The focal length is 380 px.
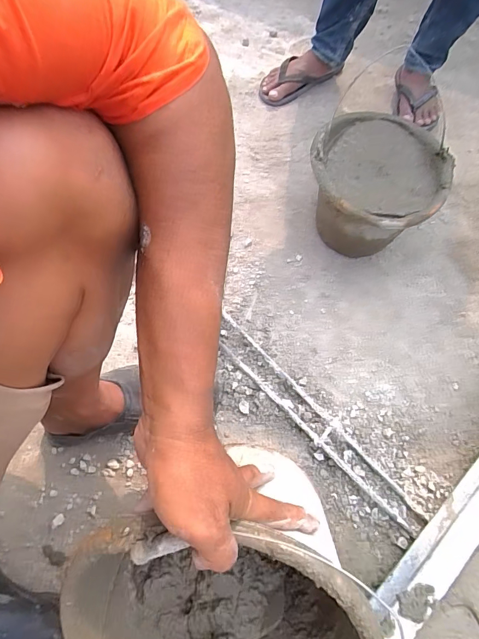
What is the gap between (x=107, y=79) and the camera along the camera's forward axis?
0.684 ft

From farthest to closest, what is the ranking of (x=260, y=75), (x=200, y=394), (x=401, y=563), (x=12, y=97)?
(x=260, y=75), (x=401, y=563), (x=200, y=394), (x=12, y=97)

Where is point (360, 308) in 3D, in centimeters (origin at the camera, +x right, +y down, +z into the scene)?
(22.7, -2.1, 71.4)

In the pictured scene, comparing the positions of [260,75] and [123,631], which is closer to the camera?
[123,631]

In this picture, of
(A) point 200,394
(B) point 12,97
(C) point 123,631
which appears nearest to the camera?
(B) point 12,97

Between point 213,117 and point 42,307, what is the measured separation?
16.5cm

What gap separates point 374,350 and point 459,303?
0.204m

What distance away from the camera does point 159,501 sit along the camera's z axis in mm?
254

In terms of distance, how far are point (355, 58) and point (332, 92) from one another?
231 millimetres

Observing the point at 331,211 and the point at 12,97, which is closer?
the point at 12,97

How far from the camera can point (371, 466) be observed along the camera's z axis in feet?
1.879

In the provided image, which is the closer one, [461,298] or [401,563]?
[401,563]

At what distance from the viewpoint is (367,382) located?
64.3cm

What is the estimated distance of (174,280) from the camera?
0.255 m

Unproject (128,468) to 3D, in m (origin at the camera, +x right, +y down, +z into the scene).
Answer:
(-0.171, 0.229, 0.589)

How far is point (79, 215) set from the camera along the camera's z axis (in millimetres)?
225

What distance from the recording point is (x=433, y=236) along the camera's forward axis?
0.801 m

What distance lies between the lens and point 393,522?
1.761 feet

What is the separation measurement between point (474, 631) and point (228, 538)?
15.38 inches

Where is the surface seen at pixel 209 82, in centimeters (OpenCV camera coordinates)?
(-1.9, -15.2, 24.5)

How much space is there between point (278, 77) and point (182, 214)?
925mm

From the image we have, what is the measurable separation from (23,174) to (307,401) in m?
0.515

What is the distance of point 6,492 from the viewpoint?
0.578 metres
